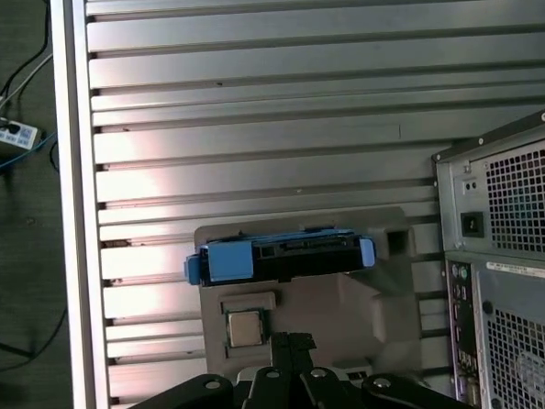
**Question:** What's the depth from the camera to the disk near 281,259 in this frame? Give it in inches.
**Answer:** 8.8 in.

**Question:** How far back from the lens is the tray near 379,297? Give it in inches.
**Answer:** 9.4 in.

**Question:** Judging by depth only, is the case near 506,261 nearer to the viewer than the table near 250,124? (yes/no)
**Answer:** Yes.

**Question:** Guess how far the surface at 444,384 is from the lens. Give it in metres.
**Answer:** 0.377 m.

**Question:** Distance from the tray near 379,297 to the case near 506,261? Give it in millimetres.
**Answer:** 122 mm.

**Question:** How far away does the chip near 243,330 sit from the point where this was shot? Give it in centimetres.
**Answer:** 35.2 cm.

